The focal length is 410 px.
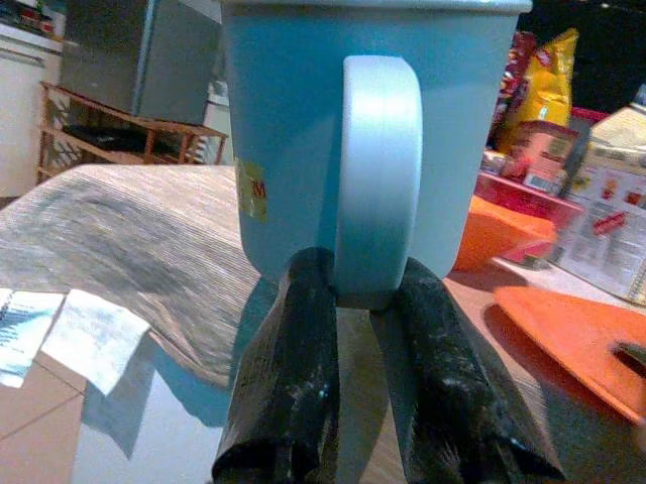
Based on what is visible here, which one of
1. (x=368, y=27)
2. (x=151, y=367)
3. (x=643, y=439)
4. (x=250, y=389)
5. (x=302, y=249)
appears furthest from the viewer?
(x=151, y=367)

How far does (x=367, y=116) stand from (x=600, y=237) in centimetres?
53.3

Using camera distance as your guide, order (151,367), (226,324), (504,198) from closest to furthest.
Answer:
(226,324) < (151,367) < (504,198)

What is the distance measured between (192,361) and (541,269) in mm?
415

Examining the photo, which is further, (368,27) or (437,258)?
(437,258)

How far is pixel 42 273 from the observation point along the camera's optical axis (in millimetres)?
291

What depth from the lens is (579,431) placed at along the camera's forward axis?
18.6 cm

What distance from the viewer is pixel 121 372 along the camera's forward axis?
0.281 metres

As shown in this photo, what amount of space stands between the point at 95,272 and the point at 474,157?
27.8cm

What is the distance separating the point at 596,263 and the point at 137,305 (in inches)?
20.00

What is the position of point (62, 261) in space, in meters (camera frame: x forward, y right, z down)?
(0.292, -0.187, 0.016)

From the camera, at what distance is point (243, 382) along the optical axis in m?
0.063

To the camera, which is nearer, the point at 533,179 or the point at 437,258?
the point at 437,258

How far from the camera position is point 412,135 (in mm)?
72

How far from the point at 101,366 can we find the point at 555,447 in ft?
0.922

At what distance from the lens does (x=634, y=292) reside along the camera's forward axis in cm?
45.2

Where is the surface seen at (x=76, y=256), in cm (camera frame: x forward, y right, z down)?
(29.1, -17.6, 1.3)

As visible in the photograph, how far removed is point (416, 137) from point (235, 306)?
0.193 metres

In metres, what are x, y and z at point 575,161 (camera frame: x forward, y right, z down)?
(0.532, 0.334, -0.102)

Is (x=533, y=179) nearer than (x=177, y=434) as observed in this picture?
No

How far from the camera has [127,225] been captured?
0.891ft

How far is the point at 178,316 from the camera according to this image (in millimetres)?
267

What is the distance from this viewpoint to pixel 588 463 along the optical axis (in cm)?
18.6
